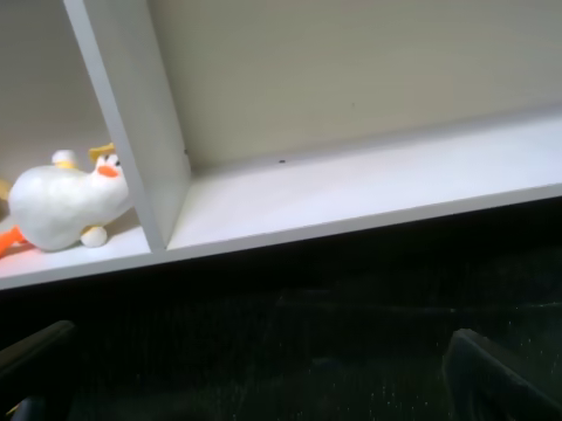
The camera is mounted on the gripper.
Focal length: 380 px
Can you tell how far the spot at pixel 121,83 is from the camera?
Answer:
27.8 cm
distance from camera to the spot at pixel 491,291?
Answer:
34.0 cm
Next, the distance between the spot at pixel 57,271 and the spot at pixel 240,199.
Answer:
17.3 cm
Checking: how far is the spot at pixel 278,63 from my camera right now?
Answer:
43.0 cm
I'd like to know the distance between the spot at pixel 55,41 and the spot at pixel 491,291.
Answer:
47.6 cm
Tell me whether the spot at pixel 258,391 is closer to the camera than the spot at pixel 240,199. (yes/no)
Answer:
yes
